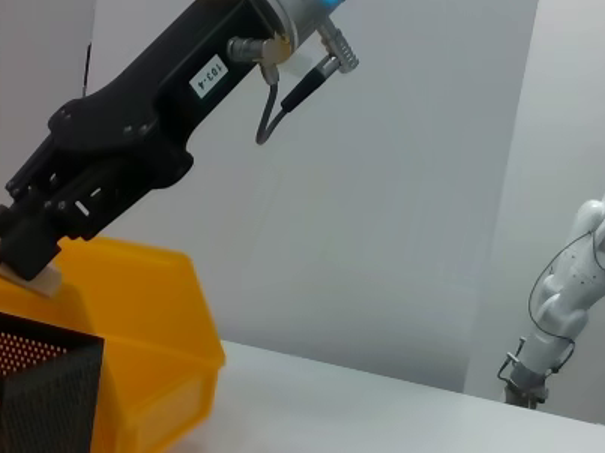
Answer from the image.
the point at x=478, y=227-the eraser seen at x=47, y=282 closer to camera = The eraser seen at x=47, y=282
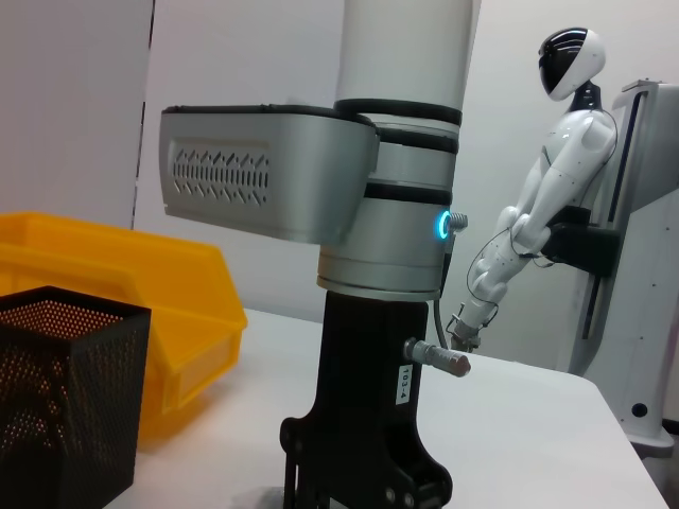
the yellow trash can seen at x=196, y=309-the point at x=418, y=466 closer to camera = The point at x=418, y=466
